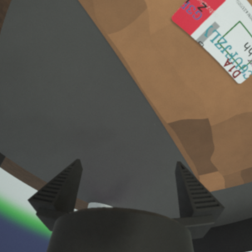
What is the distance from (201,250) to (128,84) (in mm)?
676

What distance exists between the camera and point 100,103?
0.588ft

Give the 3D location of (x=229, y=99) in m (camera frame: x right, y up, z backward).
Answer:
(0.100, 0.026, -0.143)

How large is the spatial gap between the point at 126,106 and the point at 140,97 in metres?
0.020

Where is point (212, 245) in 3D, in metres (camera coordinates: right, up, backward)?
(0.309, -0.450, -0.467)

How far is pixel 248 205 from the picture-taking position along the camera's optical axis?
0.333m

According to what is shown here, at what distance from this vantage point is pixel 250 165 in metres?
0.210

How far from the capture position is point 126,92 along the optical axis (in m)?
0.163

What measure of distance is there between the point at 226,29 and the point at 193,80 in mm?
54

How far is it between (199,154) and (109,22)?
0.618 feet

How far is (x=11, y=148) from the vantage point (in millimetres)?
313

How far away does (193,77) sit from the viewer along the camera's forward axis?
137 mm

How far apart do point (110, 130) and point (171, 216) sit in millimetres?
375

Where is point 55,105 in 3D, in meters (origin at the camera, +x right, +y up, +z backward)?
(-0.085, 0.024, -0.194)

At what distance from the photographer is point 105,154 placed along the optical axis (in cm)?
24.9

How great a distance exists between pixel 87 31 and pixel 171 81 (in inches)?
3.34

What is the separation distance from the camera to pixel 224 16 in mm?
93

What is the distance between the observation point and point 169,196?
1.061ft
